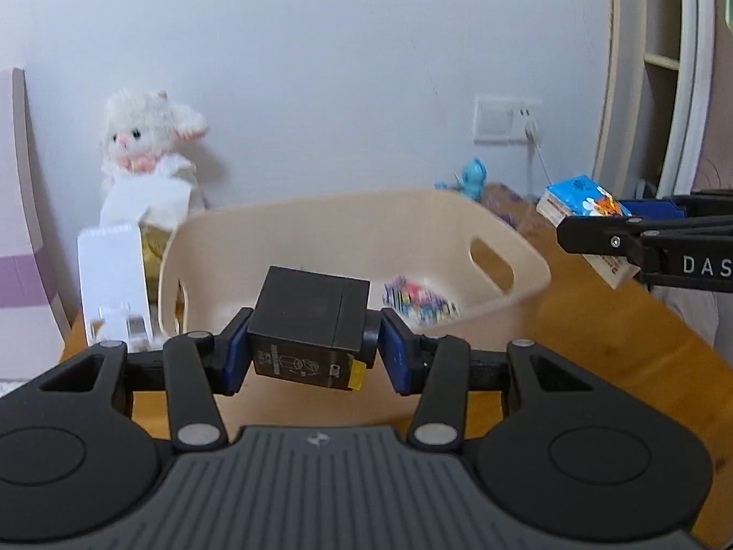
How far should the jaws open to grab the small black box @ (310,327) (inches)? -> Roughly 1.7 inches
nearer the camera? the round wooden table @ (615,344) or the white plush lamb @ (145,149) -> The round wooden table
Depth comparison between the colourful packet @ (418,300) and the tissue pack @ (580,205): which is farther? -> The colourful packet
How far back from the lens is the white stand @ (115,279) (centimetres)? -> Roughly 33.8 centimetres
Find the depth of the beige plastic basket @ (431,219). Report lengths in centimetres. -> Roughly 43.9 centimetres
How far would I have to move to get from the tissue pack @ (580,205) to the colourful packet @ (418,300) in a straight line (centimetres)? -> Roughly 24.5 centimetres
